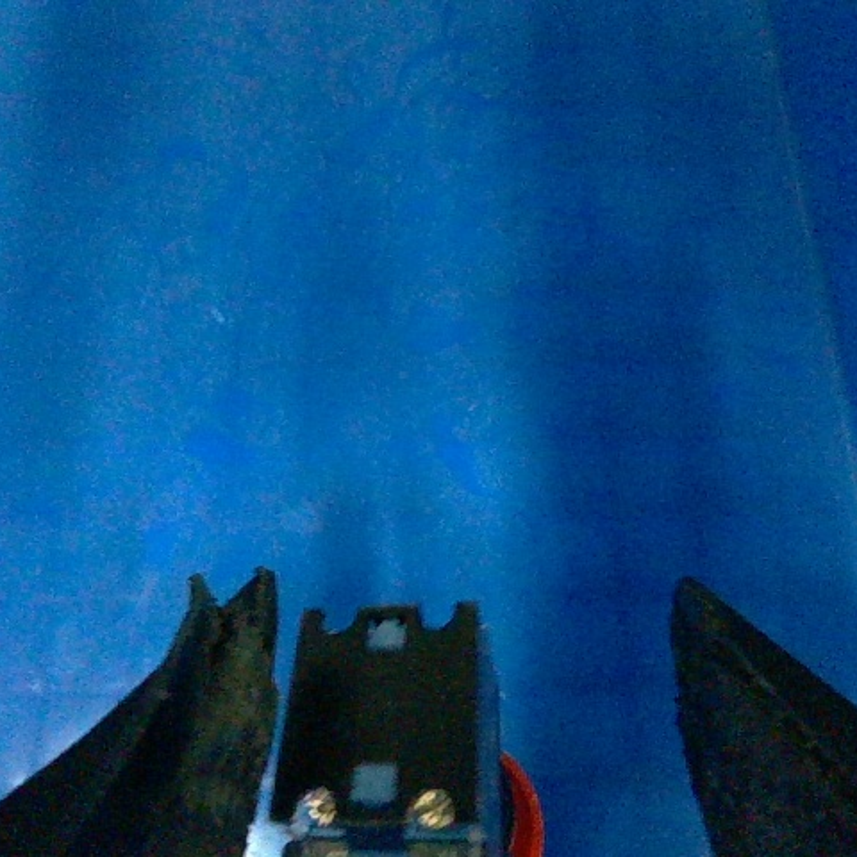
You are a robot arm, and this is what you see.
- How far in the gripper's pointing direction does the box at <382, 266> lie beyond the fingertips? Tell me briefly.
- Approx. 17.0cm.
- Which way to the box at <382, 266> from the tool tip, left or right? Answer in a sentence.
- That's left.
